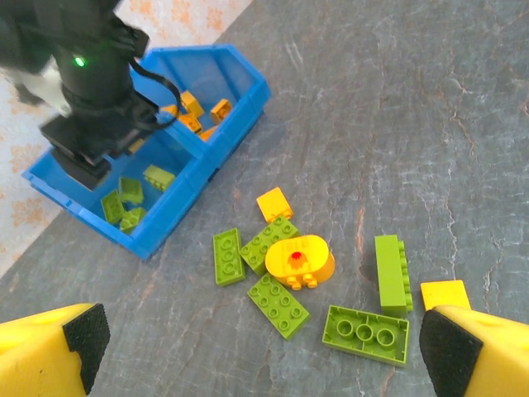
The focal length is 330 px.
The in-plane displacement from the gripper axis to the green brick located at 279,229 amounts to 0.016 meters right and 0.112 meters down.
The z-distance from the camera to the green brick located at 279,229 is 0.354 meters.
